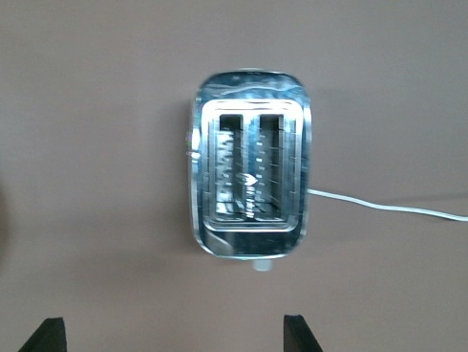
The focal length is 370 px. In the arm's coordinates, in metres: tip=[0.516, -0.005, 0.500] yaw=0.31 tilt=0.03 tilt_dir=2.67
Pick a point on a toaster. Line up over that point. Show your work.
Toaster: pixel (253, 175)
Spot straight below the gripper: (194, 209)
Offset right in the image ≈ 0.078 m
Offset up in the image ≈ 0.044 m
Image right, in the arm's axes = (cos(yaw), sin(yaw)) = (cos(0.31), sin(0.31)) = (0.952, 0.305)
Image up, in the arm's axes = (-sin(yaw), cos(yaw)) = (-0.305, 0.952)
Move = offset right · image right + offset up · image up = 0.078 · (0.952, 0.305) + 0.044 · (-0.305, 0.952) = (0.061, 0.066) m
Target = tip + move = (0.516, -0.005) + (0.061, 0.066) = (0.577, 0.061) m
Distance to move = √(0.061² + 0.066²) = 0.090 m
Already lined up (within 0.02 m)? 0.090 ≥ 0.02, so no
